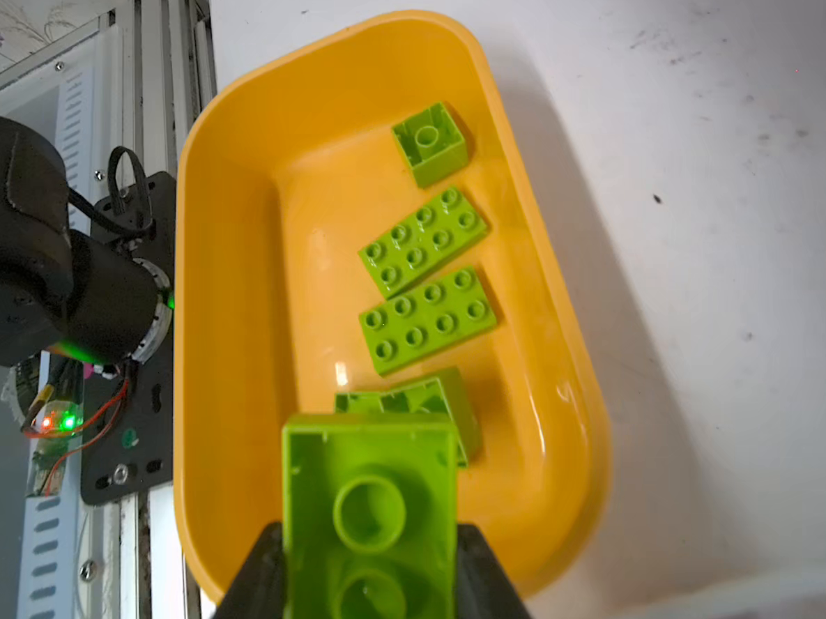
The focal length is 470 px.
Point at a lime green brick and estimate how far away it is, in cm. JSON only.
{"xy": [386, 480], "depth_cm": 8.1}
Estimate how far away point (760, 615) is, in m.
0.166
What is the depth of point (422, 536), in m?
0.082
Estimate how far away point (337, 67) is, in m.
0.258
